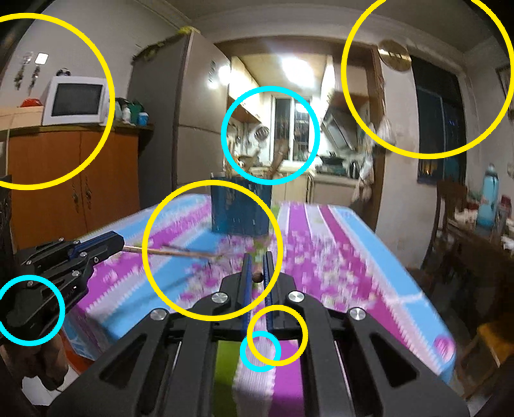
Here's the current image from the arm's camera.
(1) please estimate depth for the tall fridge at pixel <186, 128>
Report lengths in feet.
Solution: 3.4 ft
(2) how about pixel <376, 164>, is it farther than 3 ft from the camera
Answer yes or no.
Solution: yes
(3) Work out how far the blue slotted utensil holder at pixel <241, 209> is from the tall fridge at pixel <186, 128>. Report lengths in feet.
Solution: 2.8 ft
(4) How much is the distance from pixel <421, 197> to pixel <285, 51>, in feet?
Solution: 6.1 ft
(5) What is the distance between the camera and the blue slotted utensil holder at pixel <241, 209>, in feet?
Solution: 1.5 ft
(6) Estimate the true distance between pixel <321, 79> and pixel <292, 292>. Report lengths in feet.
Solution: 11.1 ft
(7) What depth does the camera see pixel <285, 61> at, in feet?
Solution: 6.7 ft
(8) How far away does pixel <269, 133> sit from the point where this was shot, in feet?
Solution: 11.9 ft
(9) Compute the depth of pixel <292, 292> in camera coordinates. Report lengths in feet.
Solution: 0.3 ft
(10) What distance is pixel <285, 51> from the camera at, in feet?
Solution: 4.7 ft
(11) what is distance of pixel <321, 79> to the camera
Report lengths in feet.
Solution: 8.2 ft
